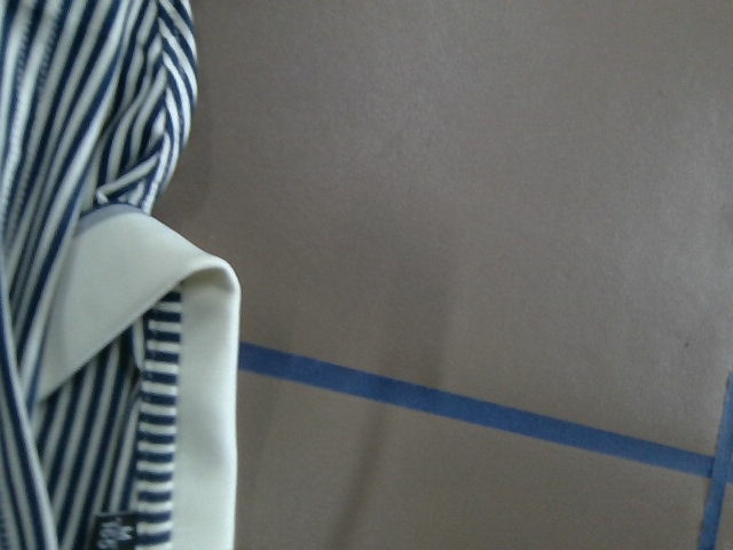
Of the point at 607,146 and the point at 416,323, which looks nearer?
the point at 416,323

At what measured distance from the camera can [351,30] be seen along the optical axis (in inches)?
8.22

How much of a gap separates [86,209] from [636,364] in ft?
0.76

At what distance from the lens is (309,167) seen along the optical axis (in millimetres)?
201

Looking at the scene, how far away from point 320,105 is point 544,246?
111mm

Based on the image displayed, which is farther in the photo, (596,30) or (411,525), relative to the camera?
(596,30)

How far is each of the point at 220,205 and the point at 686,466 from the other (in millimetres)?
237

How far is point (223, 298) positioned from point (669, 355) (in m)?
0.20

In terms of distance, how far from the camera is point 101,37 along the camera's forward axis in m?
0.17

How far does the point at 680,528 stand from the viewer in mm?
242

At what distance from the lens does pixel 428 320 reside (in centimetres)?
21.2

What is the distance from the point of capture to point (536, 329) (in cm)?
22.6

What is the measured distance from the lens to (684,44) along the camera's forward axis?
10.14 inches

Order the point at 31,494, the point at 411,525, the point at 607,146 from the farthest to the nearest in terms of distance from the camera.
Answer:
the point at 607,146 > the point at 411,525 > the point at 31,494

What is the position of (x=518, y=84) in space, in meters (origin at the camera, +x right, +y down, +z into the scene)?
(0.065, -0.082, 0.230)

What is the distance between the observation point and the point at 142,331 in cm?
17.1

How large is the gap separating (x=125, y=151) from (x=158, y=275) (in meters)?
0.04

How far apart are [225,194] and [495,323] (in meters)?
0.12

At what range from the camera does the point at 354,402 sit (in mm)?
202

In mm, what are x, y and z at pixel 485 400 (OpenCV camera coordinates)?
(48, 52, 218)

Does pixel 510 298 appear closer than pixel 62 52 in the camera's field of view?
No

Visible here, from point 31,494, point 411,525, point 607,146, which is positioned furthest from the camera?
point 607,146

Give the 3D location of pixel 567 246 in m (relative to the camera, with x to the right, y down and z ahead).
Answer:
(0.087, -0.012, 0.232)
